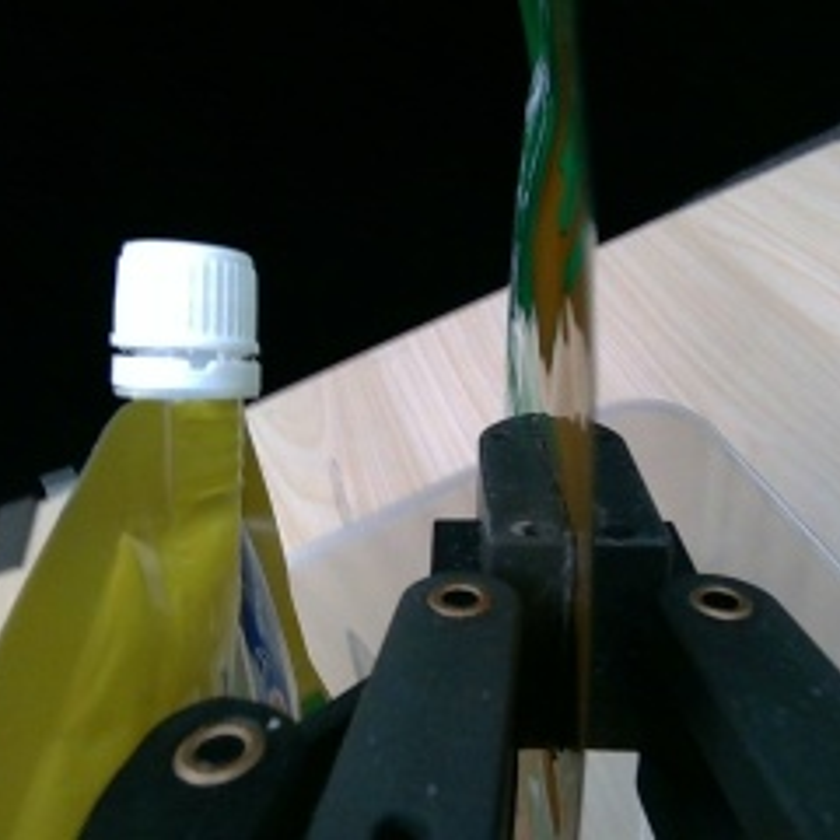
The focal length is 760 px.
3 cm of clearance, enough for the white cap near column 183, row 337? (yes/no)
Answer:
yes
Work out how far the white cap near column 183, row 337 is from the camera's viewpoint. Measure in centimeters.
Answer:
10.4 cm
